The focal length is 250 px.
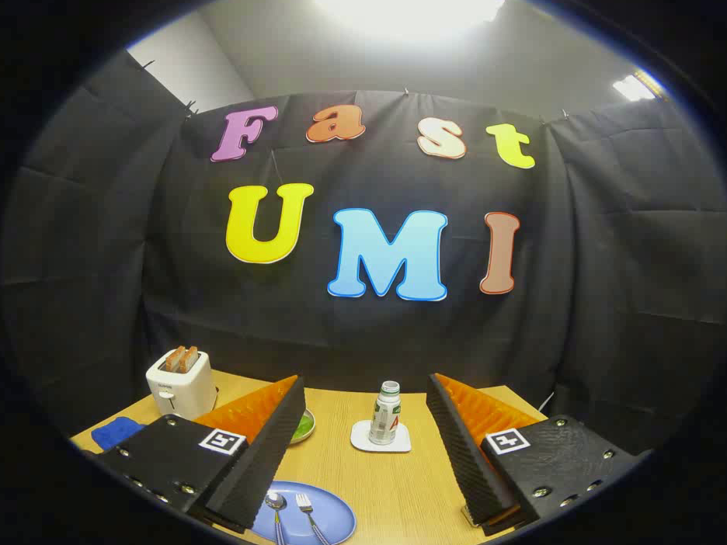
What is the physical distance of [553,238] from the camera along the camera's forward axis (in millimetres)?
705

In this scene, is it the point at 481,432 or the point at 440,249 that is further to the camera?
the point at 440,249

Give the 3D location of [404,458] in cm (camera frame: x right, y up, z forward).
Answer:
(8.4, -45.7, 39.9)

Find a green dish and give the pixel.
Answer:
(304, 427)

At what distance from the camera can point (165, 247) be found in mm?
796

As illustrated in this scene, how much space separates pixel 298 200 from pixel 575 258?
1005 mm

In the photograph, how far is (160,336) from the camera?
0.787m

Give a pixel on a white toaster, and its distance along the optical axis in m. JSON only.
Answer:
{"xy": [182, 383], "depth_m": 0.392}

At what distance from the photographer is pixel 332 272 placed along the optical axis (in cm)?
75.7

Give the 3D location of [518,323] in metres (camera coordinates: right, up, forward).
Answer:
(0.519, -0.192, 0.726)

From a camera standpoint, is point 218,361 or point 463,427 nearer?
point 463,427

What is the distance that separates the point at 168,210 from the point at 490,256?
1239 mm

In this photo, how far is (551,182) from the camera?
706 millimetres

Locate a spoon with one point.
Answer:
(276, 505)

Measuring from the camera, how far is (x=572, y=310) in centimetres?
68.9

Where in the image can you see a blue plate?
(326, 512)

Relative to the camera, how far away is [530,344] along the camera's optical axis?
27.77 inches

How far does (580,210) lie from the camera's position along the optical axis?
66.2cm

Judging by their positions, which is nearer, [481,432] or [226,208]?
[481,432]

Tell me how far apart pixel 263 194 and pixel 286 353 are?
0.607 metres

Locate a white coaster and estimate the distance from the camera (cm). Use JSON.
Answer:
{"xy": [365, 440], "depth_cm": 46.5}

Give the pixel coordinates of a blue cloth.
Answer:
[116,433]

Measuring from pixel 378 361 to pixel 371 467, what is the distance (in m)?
0.402
